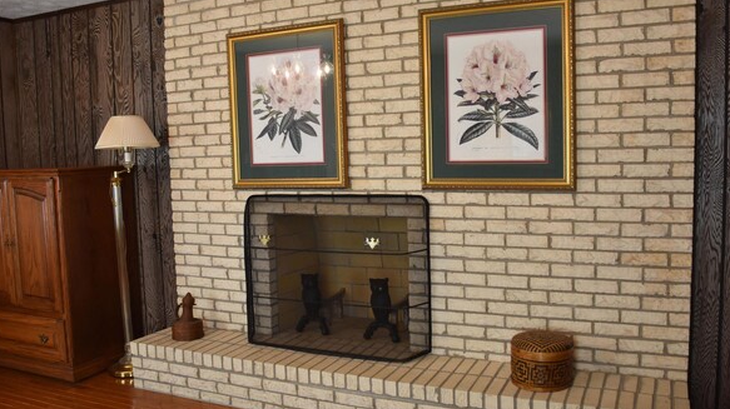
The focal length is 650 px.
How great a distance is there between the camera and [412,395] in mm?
3116

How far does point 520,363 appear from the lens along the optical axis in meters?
2.97

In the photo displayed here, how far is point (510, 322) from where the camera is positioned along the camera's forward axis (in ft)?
10.7

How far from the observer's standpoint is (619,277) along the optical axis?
9.93 feet

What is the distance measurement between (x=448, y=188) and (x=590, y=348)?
3.43 feet

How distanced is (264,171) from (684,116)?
2.26 m

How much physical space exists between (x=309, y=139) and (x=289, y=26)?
65cm

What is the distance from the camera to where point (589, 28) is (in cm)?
300

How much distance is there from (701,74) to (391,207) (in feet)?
5.29

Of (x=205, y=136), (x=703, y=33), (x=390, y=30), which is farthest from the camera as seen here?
(x=205, y=136)

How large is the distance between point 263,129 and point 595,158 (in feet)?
6.20

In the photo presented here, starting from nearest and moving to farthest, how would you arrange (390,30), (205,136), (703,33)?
(703,33) < (390,30) < (205,136)

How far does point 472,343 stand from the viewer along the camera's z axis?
3373mm

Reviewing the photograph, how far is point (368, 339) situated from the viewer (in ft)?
12.0

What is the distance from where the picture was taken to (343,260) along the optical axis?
3874 mm

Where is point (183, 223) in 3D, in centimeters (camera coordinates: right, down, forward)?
(-118, 12, 421)

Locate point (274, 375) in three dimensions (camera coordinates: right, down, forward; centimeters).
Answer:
(-49, 92, 350)

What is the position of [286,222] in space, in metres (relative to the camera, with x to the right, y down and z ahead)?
(-0.48, 0.11, 3.92)

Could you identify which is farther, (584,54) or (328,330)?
(328,330)

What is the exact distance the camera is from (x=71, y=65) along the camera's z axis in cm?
482

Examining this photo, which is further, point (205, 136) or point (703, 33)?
point (205, 136)

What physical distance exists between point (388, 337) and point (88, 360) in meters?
2.03

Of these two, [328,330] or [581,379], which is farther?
[328,330]
